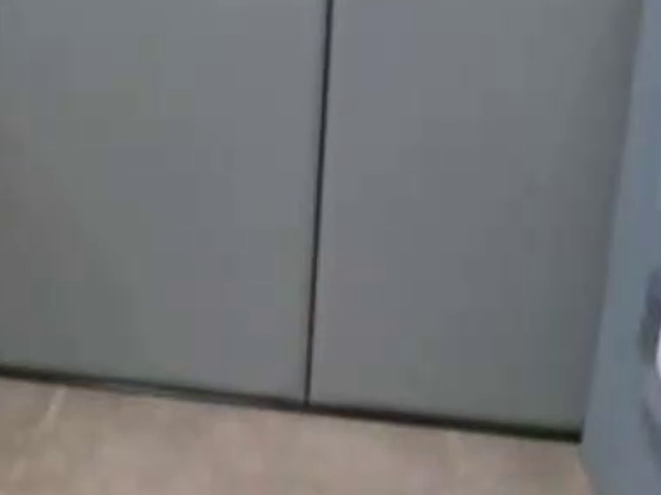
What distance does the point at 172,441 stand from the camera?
1.04 meters

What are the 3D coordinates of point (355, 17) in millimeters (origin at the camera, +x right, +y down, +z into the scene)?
(28, -214, 1044)

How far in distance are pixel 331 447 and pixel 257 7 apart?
432 millimetres

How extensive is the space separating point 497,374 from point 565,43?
35.3 centimetres

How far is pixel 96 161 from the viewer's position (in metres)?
1.13

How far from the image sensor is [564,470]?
1.10 m

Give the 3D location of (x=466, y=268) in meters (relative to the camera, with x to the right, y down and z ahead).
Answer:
(0.179, 0.021, 1.133)

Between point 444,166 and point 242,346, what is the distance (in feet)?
1.13

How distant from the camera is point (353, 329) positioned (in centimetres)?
117.5

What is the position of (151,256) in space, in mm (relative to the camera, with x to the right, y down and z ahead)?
(-255, 9, 1162)

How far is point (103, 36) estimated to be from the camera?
1079 millimetres

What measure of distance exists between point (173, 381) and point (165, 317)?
7.7 cm

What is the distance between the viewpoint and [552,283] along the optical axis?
1128mm

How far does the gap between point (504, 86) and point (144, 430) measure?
559mm

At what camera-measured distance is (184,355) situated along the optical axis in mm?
1202

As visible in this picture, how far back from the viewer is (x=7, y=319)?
121.2 cm

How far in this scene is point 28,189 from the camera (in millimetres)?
1148

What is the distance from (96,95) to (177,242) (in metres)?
0.18
